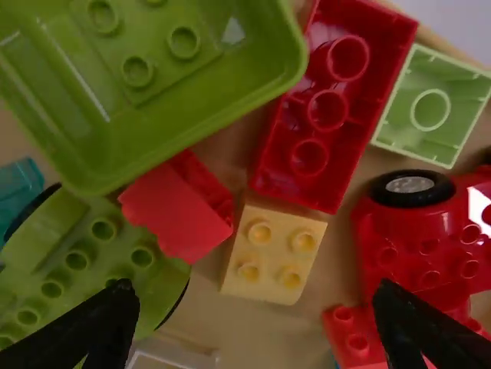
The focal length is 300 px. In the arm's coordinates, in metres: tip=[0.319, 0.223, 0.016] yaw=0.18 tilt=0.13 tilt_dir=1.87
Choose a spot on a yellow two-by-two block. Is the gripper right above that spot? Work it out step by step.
Yellow two-by-two block: at (273, 255)
Going straight down, the gripper lands at: (254, 256)
Error right in the image ≈ 0.007 m
Error up in the image ≈ 0.001 m
Image right, in the arm's axes = (cos(yaw), sin(yaw)) = (cos(0.18), sin(0.18)) = (0.984, 0.179)
Image up, in the arm's axes = (-sin(yaw), cos(yaw)) = (-0.179, 0.984)
Move = error right × image right + error up × image up = 0.007 × (0.984, 0.179) + 0.001 × (-0.179, 0.984) = (0.007, 0.002) m
Goal = tip + move = (0.319, 0.223) + (0.007, 0.002) = (0.326, 0.225) m
Distance to move = √(0.007² + 0.002²) = 0.007 m
Lined up (within 0.02 m)? 0.007 < 0.02, so yes
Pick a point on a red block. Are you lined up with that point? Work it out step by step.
Red block: at (322, 116)
Going straight down, the gripper lands at: (254, 256)
Error right in the image ≈ 0.023 m
Error up in the image ≈ 0.054 m
Image right, in the arm's axes = (cos(yaw), sin(yaw)) = (cos(0.18), sin(0.18)) = (0.984, 0.179)
Image up, in the arm's axes = (-sin(yaw), cos(yaw)) = (-0.179, 0.984)
Move = error right × image right + error up × image up = 0.023 × (0.984, 0.179) + 0.054 × (-0.179, 0.984) = (0.013, 0.057) m
Goal = tip + move = (0.319, 0.223) + (0.013, 0.057) = (0.332, 0.280) m
Distance to move = √(0.013² + 0.057²) = 0.058 m
Lined up (within 0.02 m)? 0.058 ≥ 0.02, so no
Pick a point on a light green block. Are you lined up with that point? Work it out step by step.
Light green block: at (430, 108)
Going straight down, the gripper lands at: (254, 256)
Error right in the image ≈ 0.059 m
Error up in the image ≈ 0.056 m
Image right, in the arm's axes = (cos(yaw), sin(yaw)) = (cos(0.18), sin(0.18)) = (0.984, 0.179)
Image up, in the arm's axes = (-sin(yaw), cos(yaw)) = (-0.179, 0.984)
Move = error right × image right + error up × image up = 0.059 × (0.984, 0.179) + 0.056 × (-0.179, 0.984) = (0.048, 0.066) m
Goal = tip + move = (0.319, 0.223) + (0.048, 0.066) = (0.367, 0.289) m
Distance to move = √(0.048² + 0.066²) = 0.082 m
Lined up (within 0.02 m)? 0.082 ≥ 0.02, so no
